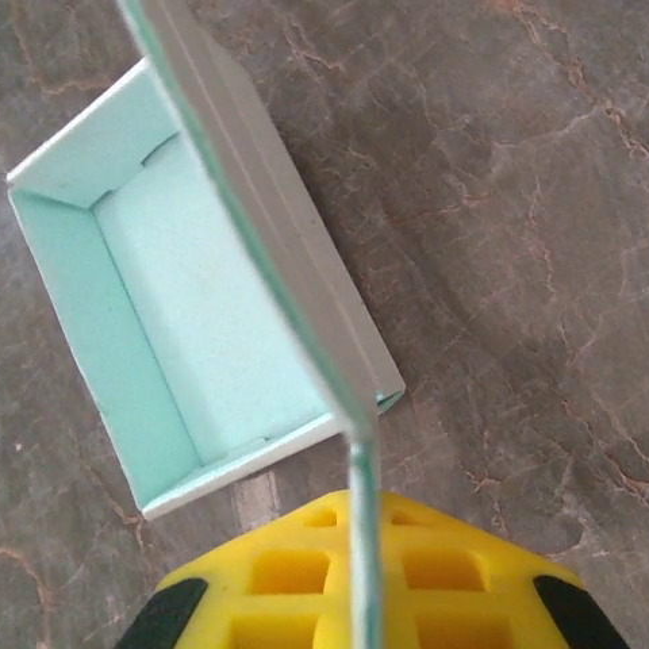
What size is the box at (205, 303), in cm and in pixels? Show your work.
True size ≈ 15.1 cm
Opposite edges: (108, 90), (277, 459)
Apparent size = √((277 - 108)² + (459 - 90)²) = 406 px
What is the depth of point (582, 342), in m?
0.194
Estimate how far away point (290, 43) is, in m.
0.241
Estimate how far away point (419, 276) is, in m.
0.214
